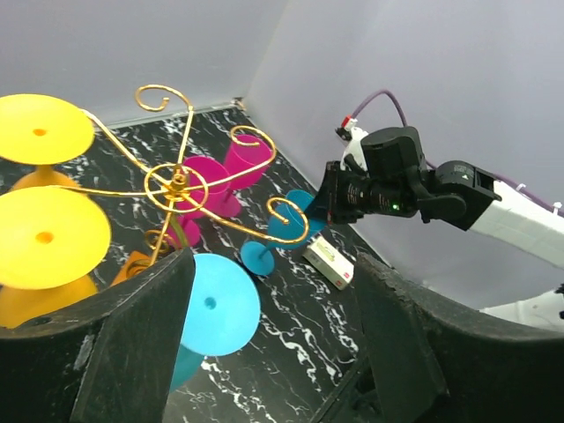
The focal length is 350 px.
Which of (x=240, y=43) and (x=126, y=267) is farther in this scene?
(x=240, y=43)

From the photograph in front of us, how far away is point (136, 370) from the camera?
0.301 feet

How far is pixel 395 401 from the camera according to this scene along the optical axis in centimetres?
9.7

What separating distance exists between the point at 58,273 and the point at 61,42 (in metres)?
0.561

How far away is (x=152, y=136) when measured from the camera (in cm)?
79.7

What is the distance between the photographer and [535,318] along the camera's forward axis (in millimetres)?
471

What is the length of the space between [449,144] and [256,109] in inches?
22.35

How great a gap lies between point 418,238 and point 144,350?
85.1cm

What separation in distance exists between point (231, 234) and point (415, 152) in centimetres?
41.3

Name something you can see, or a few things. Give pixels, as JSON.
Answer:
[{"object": "gold wire rack", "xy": [176, 181]}]

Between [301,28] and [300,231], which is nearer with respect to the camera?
[300,231]

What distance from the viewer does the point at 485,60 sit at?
62.8cm

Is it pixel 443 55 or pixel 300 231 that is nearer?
pixel 300 231

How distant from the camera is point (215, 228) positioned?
0.710 meters

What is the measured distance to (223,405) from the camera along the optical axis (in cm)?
51.0

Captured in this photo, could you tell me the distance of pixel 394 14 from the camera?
0.704m

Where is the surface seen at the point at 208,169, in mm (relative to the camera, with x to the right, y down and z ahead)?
(-115, -76, 593)

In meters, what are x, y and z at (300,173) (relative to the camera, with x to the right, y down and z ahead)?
(0.070, -0.113, 0.961)
